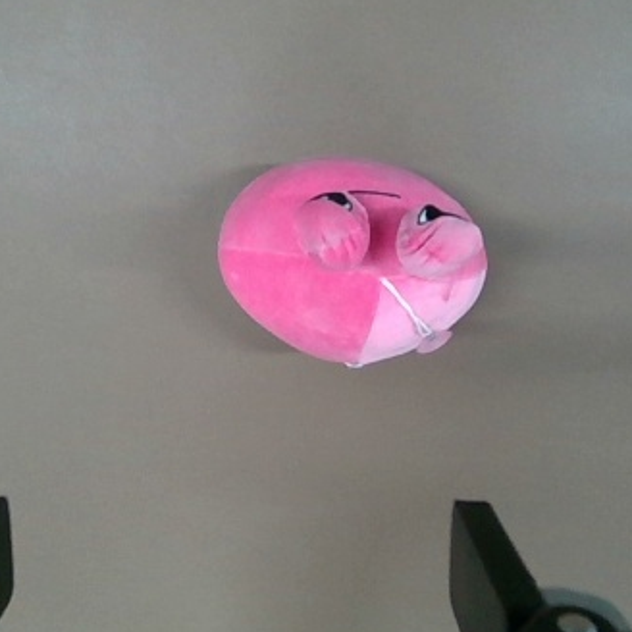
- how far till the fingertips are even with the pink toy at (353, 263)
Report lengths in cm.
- Approx. 27.0 cm
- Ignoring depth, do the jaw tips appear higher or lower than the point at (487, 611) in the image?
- Higher
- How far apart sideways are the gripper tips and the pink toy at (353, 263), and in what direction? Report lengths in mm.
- Right: 53 mm
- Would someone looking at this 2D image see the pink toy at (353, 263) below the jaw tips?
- No
